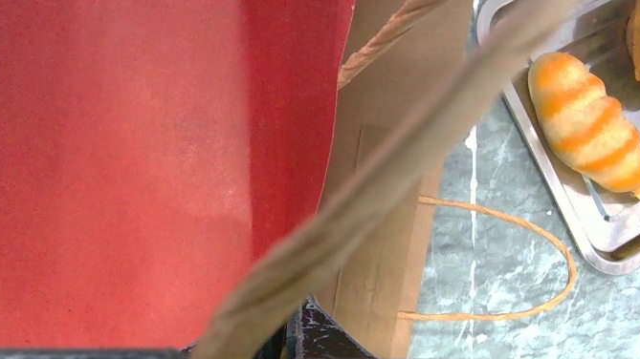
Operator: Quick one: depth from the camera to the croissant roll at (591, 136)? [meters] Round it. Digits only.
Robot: 0.32
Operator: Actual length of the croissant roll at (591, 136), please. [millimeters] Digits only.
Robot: 132
